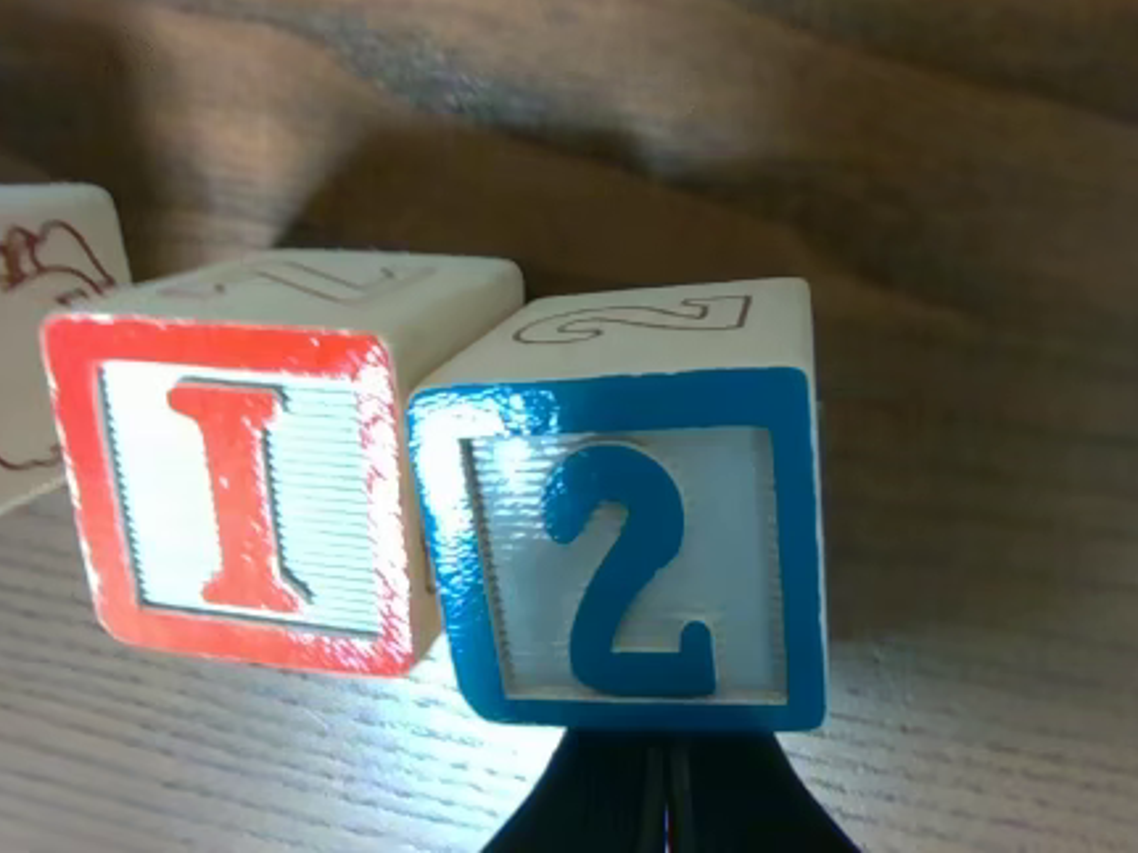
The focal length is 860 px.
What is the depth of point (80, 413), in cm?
6.7
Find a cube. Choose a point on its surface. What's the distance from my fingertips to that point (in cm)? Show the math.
Where the fingertips would meet: pixel (653, 688), depth ≈ 9.5 cm
Cube: pixel (613, 429), depth ≈ 5.9 cm
Forward = object depth - fingertip depth = 5.9 - 9.5 = -3.6 cm
Right of the fingertips ≈ -0.3 cm
Down from the fingertips ≈ -3.1 cm
Straight-line distance = √(forward² + right² + down²) = √((-3.6)² + (-0.3)² + (-3.1)²) = 4.8 cm
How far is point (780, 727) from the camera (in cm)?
6.4
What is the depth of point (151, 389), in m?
0.065
